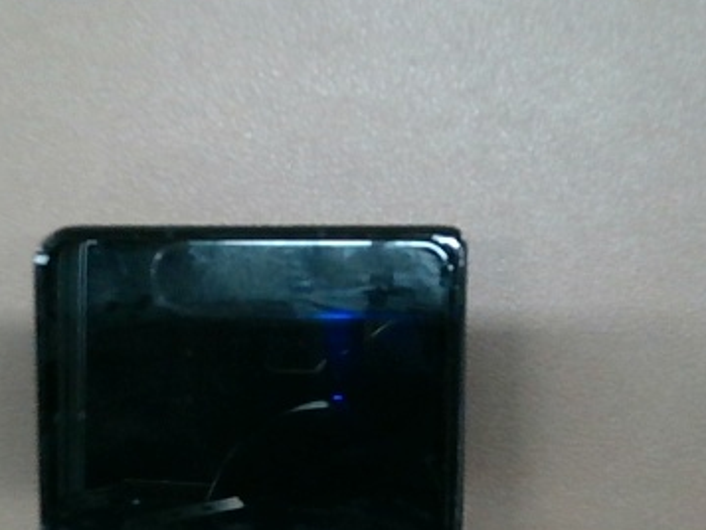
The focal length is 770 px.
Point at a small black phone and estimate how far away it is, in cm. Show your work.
Position in the image: (252, 386)
Edges: (42, 510), (459, 510)
Apparent size = 459 - 42 = 417 px
Physical size ≈ 6.5 cm
Distance from the camera = focal length · physical size / apparent size = 770 · 6.5 / 417 = 12.0 cm
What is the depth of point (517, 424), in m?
0.131
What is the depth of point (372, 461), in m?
0.116
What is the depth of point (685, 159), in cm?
12.5
